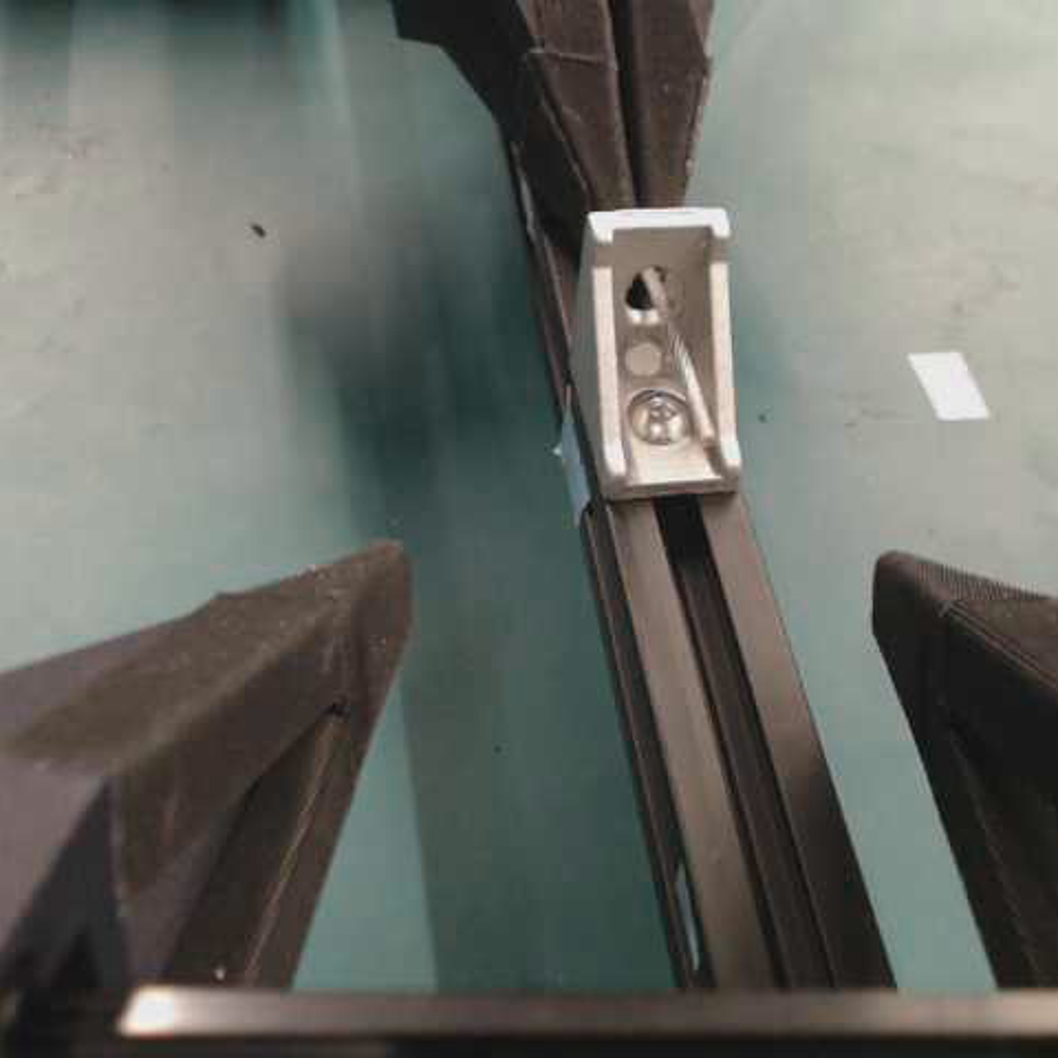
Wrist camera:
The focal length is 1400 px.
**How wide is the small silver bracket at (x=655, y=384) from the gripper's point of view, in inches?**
0.9 in or so.

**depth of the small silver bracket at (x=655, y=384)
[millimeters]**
It's about 196 mm away.

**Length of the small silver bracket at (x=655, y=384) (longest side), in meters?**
Approximately 0.037 m.

